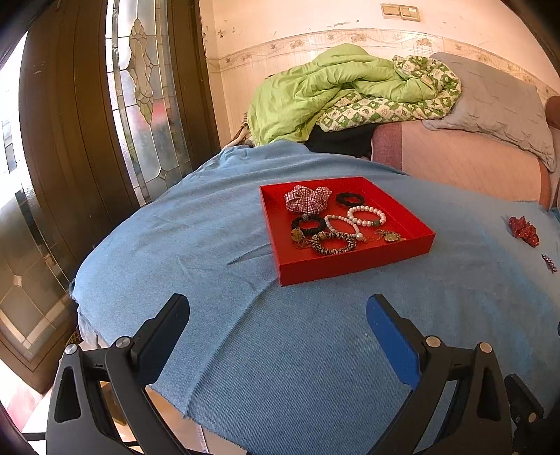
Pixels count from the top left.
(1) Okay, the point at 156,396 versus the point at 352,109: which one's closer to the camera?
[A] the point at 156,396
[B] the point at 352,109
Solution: [A] the point at 156,396
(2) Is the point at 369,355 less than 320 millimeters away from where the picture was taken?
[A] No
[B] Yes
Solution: [B] Yes
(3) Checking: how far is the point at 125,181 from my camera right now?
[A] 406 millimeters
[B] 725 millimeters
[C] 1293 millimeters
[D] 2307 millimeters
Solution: [B] 725 millimeters
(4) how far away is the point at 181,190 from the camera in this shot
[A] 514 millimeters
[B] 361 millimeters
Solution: [A] 514 millimeters
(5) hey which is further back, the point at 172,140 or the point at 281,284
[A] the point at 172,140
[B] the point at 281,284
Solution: [A] the point at 172,140
